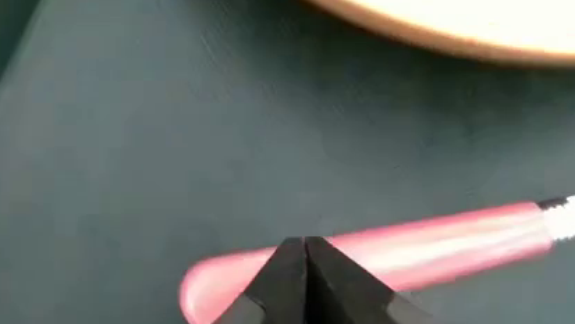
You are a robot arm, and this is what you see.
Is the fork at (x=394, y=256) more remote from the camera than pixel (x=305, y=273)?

Yes.

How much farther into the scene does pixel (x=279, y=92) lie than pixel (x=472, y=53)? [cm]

Approx. 2.1 cm.

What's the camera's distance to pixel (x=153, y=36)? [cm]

Approx. 14.1 cm.

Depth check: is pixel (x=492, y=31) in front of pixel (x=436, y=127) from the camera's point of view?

Yes.

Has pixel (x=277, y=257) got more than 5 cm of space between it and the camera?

Yes.

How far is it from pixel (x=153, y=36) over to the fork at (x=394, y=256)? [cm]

Approx. 9.8 cm.

